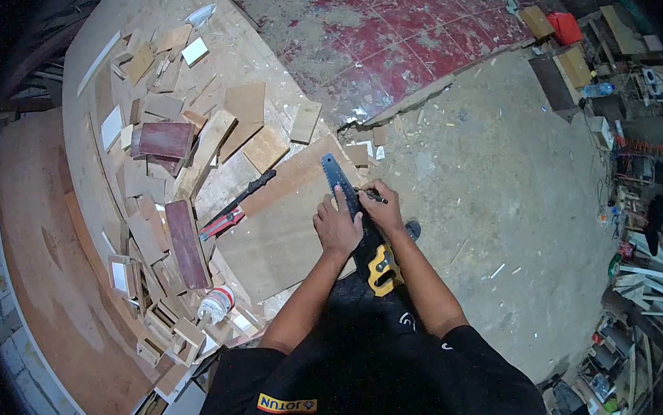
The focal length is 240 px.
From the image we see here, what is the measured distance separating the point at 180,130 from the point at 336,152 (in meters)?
0.434

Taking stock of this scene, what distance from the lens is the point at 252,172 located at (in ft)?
2.049

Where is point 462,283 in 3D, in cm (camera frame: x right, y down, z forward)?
(90.7, 51.7, 141.1)

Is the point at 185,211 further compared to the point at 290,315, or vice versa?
the point at 185,211

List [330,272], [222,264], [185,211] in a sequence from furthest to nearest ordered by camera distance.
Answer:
[222,264], [185,211], [330,272]

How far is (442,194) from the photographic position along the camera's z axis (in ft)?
4.335

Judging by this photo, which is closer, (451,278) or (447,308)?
(447,308)

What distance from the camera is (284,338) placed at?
0.370m

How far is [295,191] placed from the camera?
62.0 centimetres

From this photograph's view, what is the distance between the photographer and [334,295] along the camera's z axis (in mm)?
574

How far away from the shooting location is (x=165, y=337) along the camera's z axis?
62.6 centimetres

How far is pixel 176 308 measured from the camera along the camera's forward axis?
2.196 ft

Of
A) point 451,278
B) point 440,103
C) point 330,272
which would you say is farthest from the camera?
point 451,278

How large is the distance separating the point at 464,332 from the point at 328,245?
1.133 feet

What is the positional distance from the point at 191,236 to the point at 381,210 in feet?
1.743

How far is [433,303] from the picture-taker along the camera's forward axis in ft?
1.323

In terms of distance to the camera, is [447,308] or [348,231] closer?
[447,308]

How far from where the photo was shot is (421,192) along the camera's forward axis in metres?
1.322

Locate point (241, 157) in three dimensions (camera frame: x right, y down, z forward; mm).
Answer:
(-250, -142, 623)

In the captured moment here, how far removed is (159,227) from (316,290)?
0.588m

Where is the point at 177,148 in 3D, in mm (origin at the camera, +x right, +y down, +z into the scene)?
(-422, -169, 540)

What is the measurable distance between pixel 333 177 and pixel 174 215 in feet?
1.574

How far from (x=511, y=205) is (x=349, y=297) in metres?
1.435
